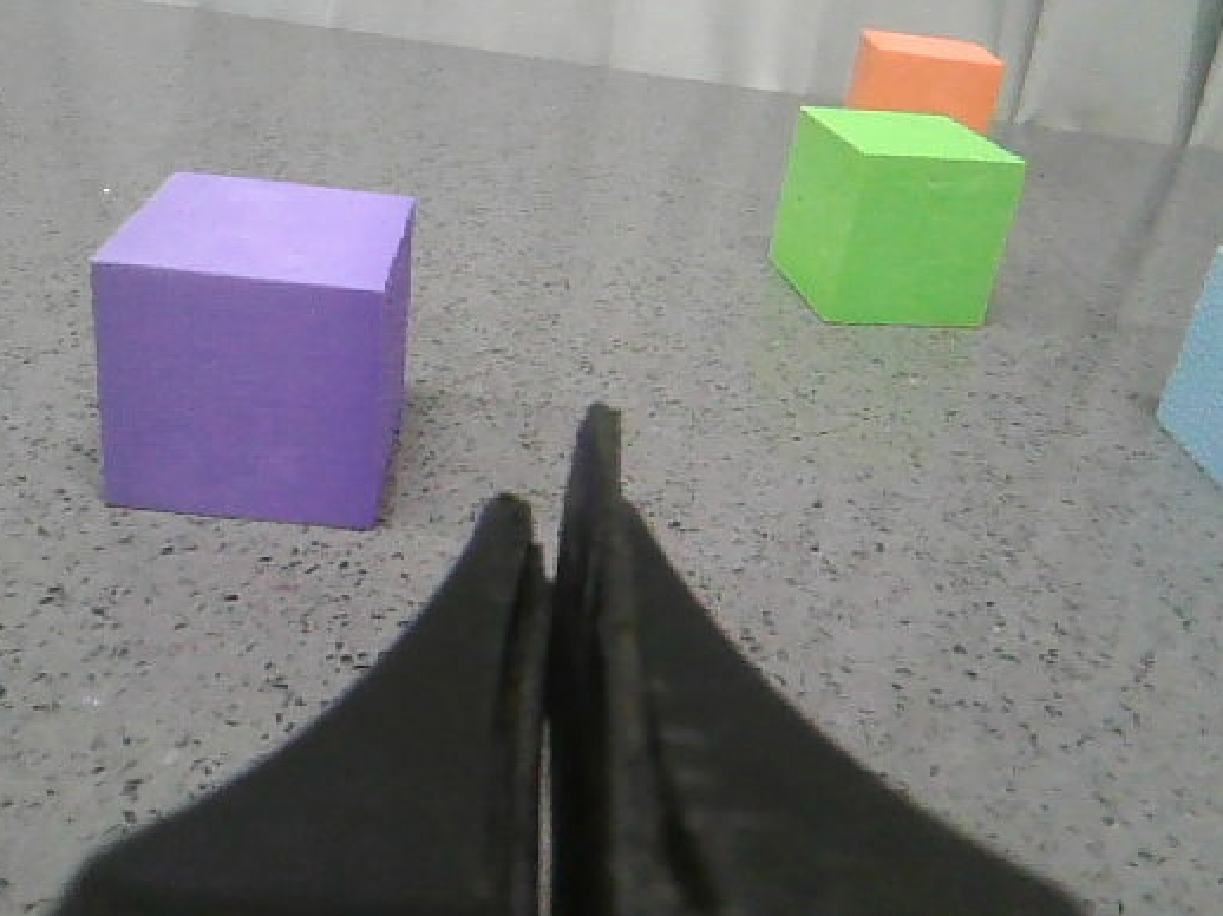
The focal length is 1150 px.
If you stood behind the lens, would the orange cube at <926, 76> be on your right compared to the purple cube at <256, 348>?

yes

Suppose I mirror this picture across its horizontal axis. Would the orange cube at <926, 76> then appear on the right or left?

right

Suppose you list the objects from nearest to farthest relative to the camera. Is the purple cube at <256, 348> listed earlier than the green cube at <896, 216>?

yes

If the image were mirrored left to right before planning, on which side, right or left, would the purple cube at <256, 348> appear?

right

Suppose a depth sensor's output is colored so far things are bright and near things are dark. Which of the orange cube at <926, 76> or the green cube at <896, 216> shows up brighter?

the orange cube

